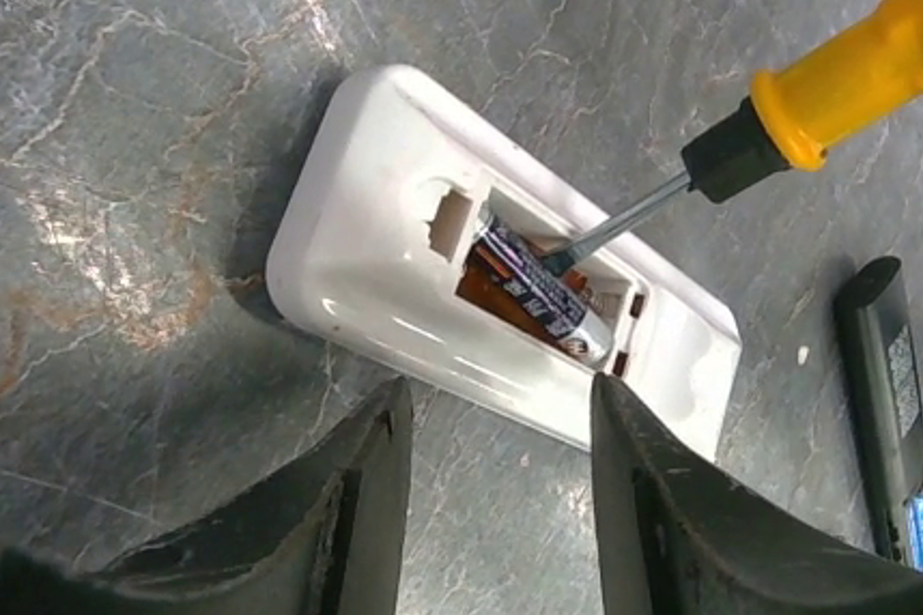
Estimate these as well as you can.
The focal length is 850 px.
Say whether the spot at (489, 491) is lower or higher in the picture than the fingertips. Lower.
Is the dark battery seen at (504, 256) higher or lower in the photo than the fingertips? Higher.
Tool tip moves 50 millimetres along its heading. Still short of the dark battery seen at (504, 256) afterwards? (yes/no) No.
